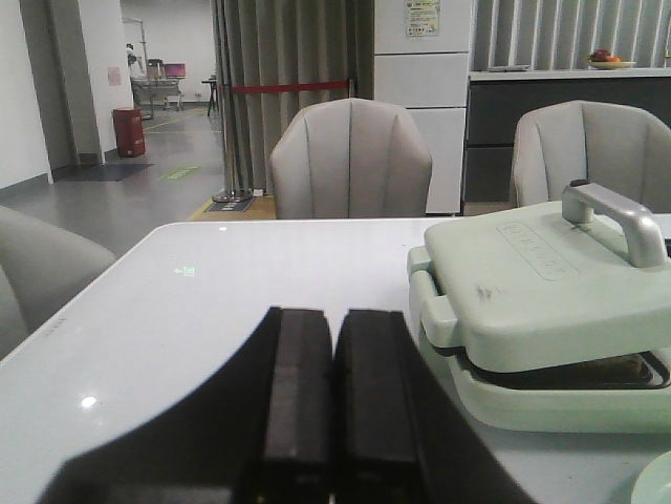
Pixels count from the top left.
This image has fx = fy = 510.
From where the picture was taken, the surface at (655, 358) is about 1.2 ft away.
Of the surface at (594, 123) and the surface at (392, 130), the more remote from the camera is the surface at (392, 130).
In the real scene, the surface at (590, 468) and the surface at (515, 329) are separated by 0.4 ft, point to point.
Of the two, the surface at (590, 468) and the surface at (628, 135), the farther is the surface at (628, 135).
From the lens, the surface at (535, 177) is about 4.2 ft away.
